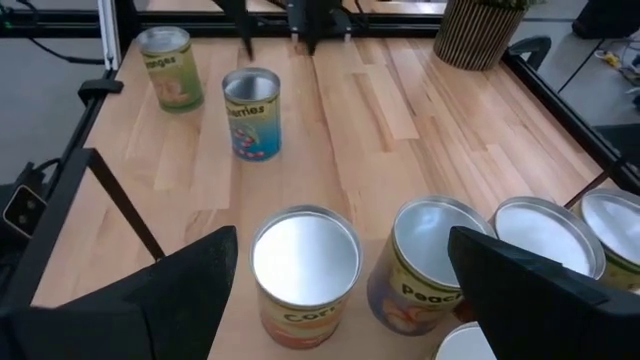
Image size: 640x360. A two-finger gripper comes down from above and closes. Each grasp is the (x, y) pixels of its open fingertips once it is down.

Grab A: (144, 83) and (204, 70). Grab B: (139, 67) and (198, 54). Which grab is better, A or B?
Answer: B

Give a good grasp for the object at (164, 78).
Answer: [[135, 64], [200, 54]]

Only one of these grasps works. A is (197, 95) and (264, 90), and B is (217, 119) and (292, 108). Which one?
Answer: B

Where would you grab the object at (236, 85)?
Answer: [[217, 107], [288, 102]]

